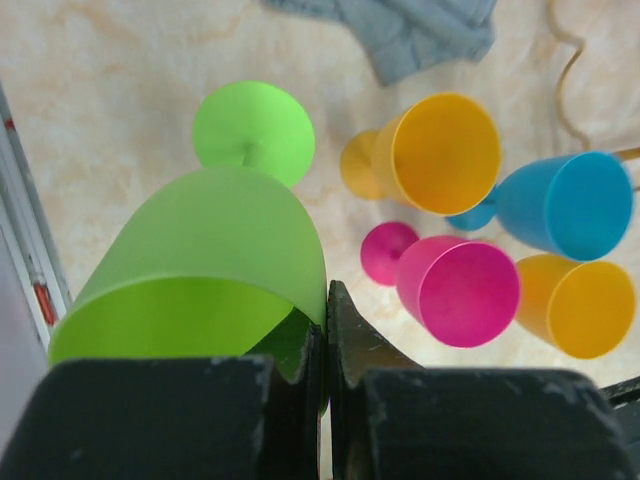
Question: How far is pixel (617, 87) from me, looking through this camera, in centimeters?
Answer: Maybe 46.8 centimeters.

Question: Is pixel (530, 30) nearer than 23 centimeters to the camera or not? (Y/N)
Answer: N

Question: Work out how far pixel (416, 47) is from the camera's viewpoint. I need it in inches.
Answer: Its depth is about 15.3 inches.

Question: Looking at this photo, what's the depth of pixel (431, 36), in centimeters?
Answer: That's 38.5 centimeters.

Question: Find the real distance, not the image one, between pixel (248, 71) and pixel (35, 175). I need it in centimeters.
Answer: roughly 22.8 centimeters

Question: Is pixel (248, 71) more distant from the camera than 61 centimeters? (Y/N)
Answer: N

